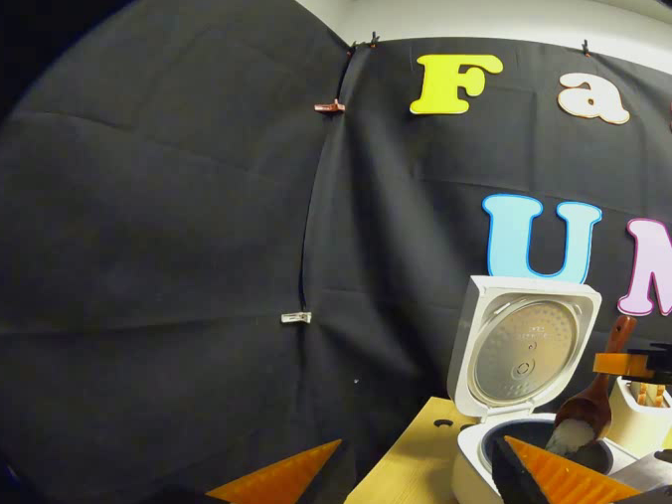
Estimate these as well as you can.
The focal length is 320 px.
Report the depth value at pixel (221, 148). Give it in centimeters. 69.1 centimeters
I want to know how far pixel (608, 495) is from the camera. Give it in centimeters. 4.1 centimeters
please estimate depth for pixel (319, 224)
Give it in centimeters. 97.3 centimeters
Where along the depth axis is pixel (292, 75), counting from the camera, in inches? 32.8 inches
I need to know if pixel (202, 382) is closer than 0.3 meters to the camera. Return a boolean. false
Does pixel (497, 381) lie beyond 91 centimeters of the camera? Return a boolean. false
